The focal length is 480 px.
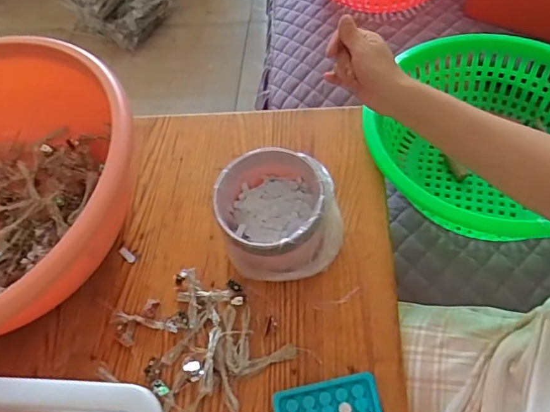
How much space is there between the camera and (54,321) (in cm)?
56.5

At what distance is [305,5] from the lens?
0.871 m

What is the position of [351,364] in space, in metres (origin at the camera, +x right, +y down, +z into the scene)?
(0.077, 0.155, 0.491)

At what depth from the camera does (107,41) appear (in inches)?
58.89

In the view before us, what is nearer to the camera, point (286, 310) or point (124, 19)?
point (286, 310)

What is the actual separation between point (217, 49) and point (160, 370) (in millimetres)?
1148

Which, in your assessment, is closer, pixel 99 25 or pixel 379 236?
pixel 379 236

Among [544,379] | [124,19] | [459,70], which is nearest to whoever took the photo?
[544,379]

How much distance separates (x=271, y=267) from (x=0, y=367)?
1.020 ft

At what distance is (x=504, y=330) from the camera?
0.499m

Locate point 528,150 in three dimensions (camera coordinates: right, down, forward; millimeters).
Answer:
(243, -54, 438)

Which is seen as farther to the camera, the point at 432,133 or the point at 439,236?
the point at 439,236

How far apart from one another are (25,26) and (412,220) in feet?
5.172

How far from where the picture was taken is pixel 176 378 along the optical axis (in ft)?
1.648

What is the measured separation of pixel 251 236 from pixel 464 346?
24.9cm

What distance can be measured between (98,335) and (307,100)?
0.458m

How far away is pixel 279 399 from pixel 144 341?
156mm

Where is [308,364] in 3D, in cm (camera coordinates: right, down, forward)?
(3.5, 15.6, 49.5)

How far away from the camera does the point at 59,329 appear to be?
55.8 cm

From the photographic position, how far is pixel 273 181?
0.565m

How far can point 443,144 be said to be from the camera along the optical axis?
46.9 cm

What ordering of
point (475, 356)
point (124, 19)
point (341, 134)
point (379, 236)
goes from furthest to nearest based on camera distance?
1. point (124, 19)
2. point (341, 134)
3. point (379, 236)
4. point (475, 356)

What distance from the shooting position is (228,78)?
54.35 inches
